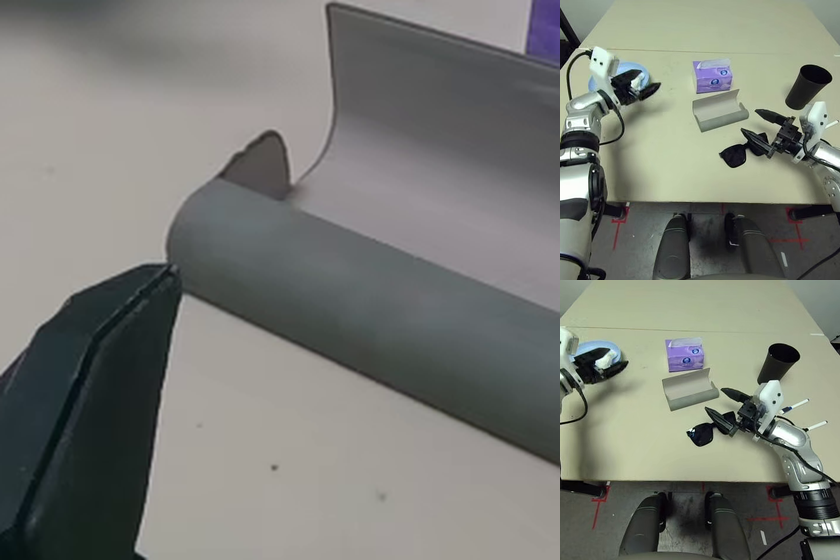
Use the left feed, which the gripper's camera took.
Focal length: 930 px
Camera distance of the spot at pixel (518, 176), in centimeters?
27.2 cm
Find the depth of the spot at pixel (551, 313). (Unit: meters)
0.210 m
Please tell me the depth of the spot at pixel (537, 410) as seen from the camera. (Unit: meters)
0.207 m
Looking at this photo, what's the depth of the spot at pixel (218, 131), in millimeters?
318 mm
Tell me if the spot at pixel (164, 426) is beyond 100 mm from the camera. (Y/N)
Y
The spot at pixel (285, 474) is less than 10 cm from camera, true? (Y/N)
N
